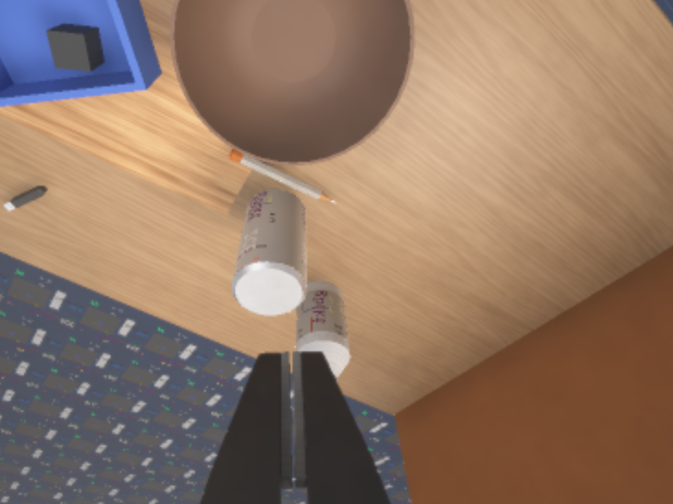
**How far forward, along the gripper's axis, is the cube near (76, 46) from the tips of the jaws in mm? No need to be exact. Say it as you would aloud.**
two hundred seventy-one millimetres

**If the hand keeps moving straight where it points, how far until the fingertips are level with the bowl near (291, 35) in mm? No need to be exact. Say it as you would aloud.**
two hundred ninety-one millimetres

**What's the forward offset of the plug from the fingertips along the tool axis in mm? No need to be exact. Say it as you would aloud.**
three hundred millimetres

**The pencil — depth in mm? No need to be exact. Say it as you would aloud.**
four hundred three millimetres

